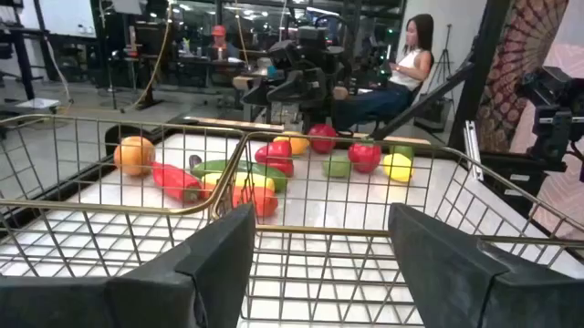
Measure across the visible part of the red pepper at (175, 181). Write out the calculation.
Physical size ≈ 4.5 cm
Opposite edges: (170, 196), (180, 169)
Size in the image = √((180 − 170)² + (196 − 169)²) = 29 px
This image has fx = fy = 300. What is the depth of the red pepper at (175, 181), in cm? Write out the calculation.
Depth = focal length × physical size ÷ size in the image = 300 × 4.5 ÷ 29 = 46.6 cm
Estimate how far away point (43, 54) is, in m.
4.159
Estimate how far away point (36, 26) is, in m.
3.714
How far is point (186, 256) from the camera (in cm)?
6.6
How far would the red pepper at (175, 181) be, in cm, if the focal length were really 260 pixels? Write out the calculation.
Depth = focal length × physical size ÷ size in the image = 260 × 4.5 ÷ 29 = 40.3 cm
